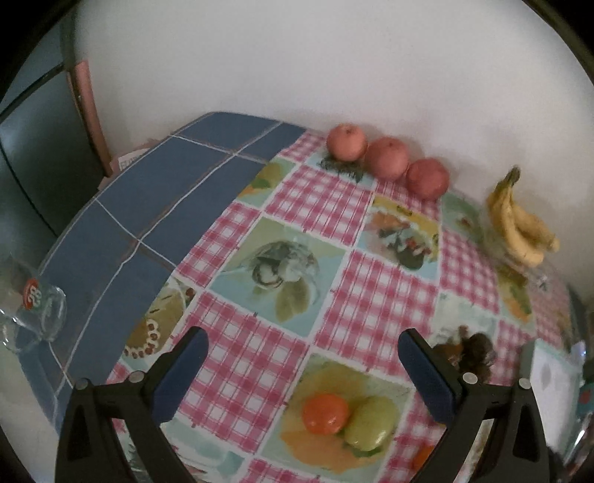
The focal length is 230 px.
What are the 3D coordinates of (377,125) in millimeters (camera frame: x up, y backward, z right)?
(262, -367, 147)

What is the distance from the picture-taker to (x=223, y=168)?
334mm

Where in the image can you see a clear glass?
(33,312)

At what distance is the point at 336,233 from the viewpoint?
0.277 metres

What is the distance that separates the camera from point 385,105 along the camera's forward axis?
0.331 metres

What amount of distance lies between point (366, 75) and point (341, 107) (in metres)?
0.089

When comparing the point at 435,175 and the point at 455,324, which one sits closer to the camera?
the point at 455,324

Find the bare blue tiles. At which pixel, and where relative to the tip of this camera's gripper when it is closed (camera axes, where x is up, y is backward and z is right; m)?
(148, 193), offset (0.142, -0.163, -0.244)

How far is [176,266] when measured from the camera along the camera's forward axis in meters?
0.235

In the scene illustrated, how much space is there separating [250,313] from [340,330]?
9.1 centimetres

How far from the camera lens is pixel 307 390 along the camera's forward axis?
18.4 centimetres

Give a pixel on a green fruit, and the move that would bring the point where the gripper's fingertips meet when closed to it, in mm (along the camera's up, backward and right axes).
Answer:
[371,422], offset (-95, -13, 57)

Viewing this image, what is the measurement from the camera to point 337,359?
0.202 m

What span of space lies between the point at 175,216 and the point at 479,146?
0.528m

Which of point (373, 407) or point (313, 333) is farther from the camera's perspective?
point (313, 333)

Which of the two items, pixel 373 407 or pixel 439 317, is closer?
pixel 373 407

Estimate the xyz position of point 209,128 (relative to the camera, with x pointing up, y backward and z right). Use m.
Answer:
(0.292, -0.411, -0.201)

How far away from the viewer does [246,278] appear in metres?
0.237

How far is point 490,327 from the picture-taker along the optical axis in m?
0.222

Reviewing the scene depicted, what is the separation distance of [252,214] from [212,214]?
0.054m
